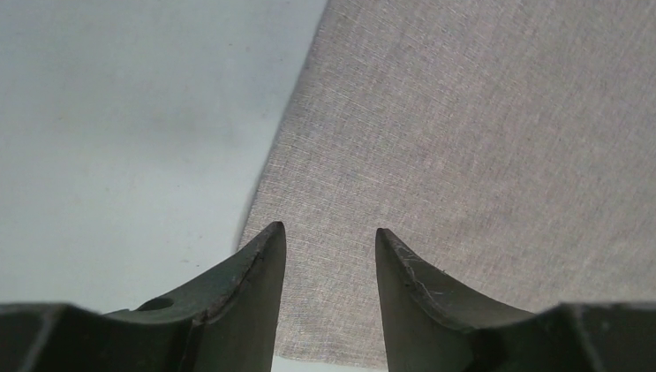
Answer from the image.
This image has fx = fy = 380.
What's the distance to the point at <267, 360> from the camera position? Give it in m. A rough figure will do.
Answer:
Depth: 0.11 meters.
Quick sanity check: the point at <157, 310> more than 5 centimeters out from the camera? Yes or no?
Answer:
yes
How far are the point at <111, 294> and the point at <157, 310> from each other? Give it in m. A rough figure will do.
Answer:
Looks like 0.15 meters.
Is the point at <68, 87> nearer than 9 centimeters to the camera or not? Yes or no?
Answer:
no
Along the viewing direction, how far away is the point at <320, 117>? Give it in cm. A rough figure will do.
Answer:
Close to 19 centimeters.
